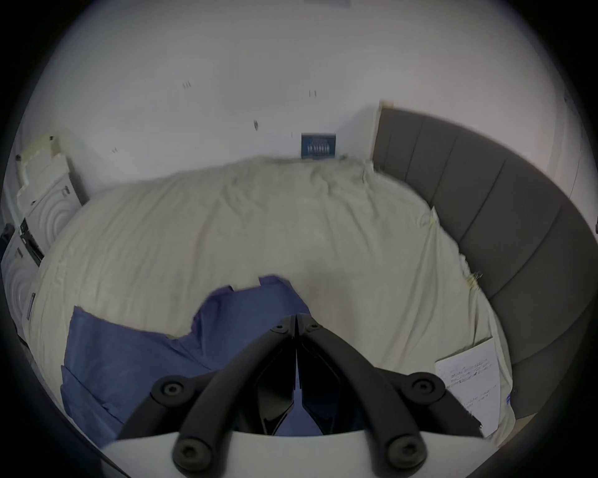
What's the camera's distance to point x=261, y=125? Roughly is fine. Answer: 73 cm.
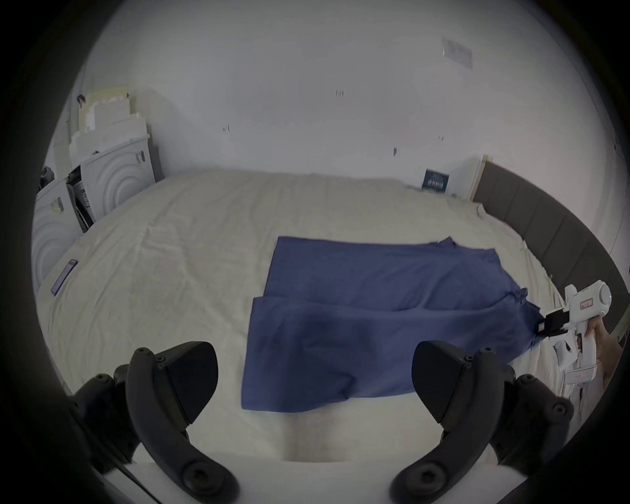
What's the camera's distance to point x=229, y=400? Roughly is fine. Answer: 17 cm.
